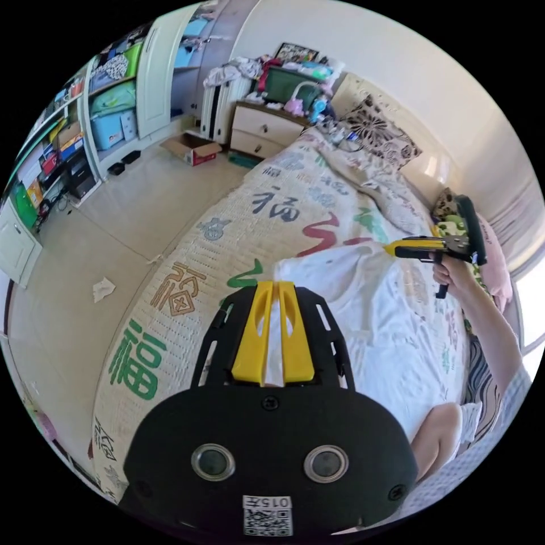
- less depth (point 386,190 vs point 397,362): Point 397,362
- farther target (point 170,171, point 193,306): Point 170,171
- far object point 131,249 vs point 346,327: Point 131,249
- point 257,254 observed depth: 23.2 centimetres
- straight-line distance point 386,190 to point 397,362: 75.5 centimetres
